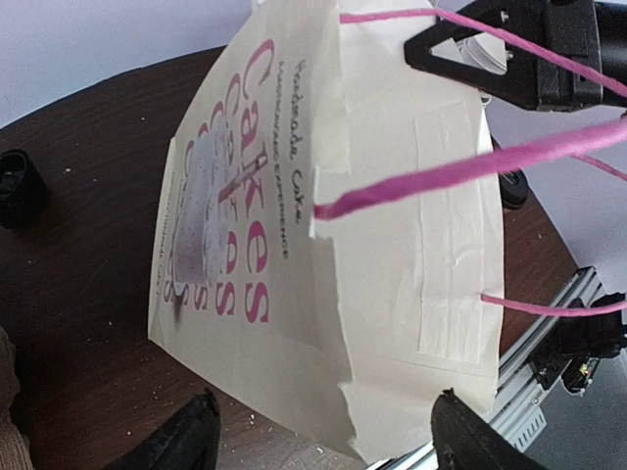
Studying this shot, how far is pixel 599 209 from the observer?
0.474 metres

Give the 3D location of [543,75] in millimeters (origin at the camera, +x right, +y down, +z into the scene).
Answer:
(94, -72, 106)

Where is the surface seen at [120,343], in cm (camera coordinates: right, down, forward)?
(-22.8, 11.1, 31.1)

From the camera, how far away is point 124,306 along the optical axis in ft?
1.074

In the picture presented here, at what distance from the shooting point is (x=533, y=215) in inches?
21.44

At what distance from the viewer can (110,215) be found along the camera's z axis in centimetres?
36.2

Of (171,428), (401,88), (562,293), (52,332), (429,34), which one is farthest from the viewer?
(562,293)

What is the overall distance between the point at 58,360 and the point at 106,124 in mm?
345

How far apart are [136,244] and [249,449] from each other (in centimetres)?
27.2

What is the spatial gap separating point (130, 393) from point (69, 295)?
0.461ft

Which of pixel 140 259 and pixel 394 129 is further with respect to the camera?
pixel 140 259

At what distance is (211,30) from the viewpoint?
491 millimetres

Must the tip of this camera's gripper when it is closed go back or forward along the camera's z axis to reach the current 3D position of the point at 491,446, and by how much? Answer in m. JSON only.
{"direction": "back", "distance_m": 0.034}

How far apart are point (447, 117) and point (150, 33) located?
530mm

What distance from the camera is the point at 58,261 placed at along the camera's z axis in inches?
12.68

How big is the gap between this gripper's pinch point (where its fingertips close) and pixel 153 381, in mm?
298

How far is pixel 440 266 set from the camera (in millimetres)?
172

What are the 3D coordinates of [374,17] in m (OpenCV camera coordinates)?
(0.030, -0.132, 0.159)

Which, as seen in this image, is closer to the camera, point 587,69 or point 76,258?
point 587,69

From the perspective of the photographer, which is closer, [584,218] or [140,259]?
[140,259]

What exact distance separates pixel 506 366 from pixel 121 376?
0.503 meters

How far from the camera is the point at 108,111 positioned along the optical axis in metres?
0.420

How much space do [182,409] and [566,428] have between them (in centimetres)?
60.2

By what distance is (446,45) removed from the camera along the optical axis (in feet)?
0.516

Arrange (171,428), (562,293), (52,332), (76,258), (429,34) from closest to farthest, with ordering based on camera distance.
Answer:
(171,428)
(429,34)
(52,332)
(76,258)
(562,293)

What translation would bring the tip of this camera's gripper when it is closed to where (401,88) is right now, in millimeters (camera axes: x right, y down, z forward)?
(46, -145, 84)

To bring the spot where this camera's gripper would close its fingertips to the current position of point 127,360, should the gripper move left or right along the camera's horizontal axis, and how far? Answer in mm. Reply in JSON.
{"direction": "left", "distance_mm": 217}
